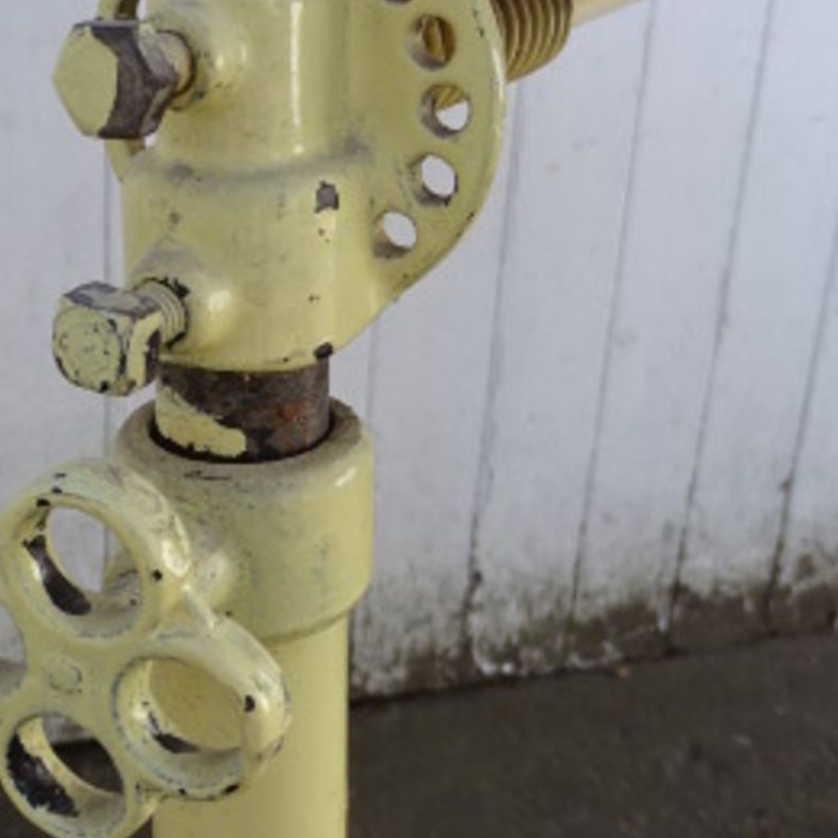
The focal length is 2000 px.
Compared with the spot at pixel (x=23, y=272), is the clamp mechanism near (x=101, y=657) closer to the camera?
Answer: yep
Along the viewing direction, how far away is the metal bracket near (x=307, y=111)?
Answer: Approximately 40.5 cm.
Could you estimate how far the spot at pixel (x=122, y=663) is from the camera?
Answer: 38.0 cm, roughly.
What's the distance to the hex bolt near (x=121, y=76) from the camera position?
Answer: Around 36.6 cm.
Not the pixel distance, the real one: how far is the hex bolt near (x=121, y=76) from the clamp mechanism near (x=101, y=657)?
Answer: About 11.0 cm.
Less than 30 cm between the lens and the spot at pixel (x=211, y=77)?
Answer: nope
